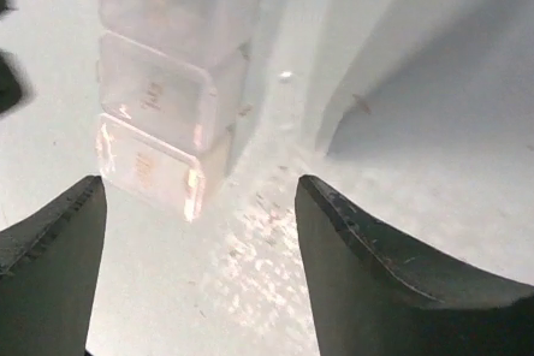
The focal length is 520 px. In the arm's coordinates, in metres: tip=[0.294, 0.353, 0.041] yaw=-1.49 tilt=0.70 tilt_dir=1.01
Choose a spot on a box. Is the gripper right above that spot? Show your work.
Box: at (170, 81)
Where the gripper would land: (222, 166)
Error right in the picture ≈ -0.012 m
Error up in the picture ≈ 0.028 m
Picture right, in the arm's axes = (cos(yaw), sin(yaw)) = (cos(-1.49), sin(-1.49)) = (0.081, -0.997)
Picture up, in the arm's axes = (-sin(yaw), cos(yaw)) = (0.997, 0.081)
Move = error right × picture right + error up × picture up = -0.012 × (0.081, -0.997) + 0.028 × (0.997, 0.081) = (0.027, 0.014) m
Goal = tip + move = (0.294, 0.353) + (0.027, 0.014) = (0.321, 0.367) m
Distance to move = √(0.027² + 0.014²) = 0.030 m
Lined up (within 0.02 m)? 0.030 ≥ 0.02, so no
